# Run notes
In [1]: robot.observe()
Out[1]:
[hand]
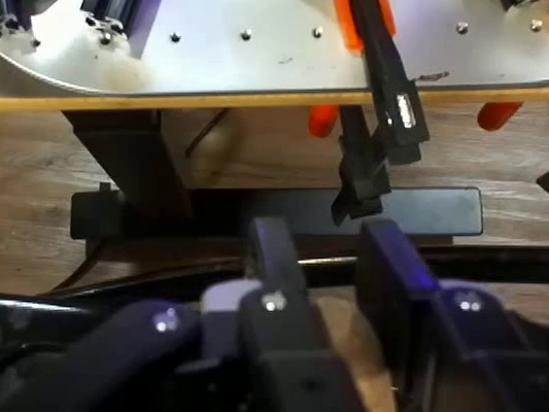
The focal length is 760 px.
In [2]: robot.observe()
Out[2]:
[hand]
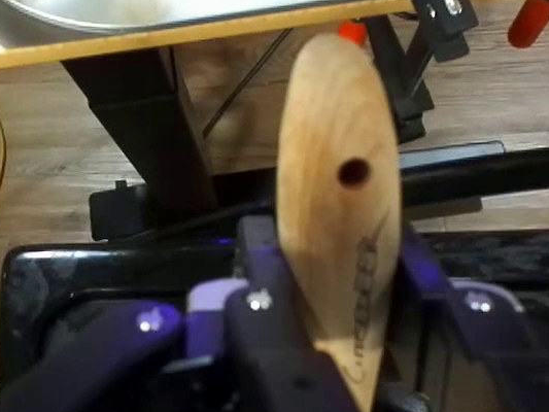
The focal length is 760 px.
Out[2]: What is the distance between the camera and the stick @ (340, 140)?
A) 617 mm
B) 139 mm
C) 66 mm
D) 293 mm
B
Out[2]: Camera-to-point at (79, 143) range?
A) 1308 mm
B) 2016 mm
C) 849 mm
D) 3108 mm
A
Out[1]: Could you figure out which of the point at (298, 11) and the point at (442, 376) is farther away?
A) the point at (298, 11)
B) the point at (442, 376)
A
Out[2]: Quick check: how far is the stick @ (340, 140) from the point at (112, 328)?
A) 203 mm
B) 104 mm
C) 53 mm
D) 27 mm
C
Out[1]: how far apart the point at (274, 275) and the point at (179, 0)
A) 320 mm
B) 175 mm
A
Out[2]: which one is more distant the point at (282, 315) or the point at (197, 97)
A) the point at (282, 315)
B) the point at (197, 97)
B
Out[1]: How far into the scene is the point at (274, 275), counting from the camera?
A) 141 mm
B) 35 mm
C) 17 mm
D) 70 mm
A
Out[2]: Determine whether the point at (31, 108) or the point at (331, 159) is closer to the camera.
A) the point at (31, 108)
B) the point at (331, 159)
B
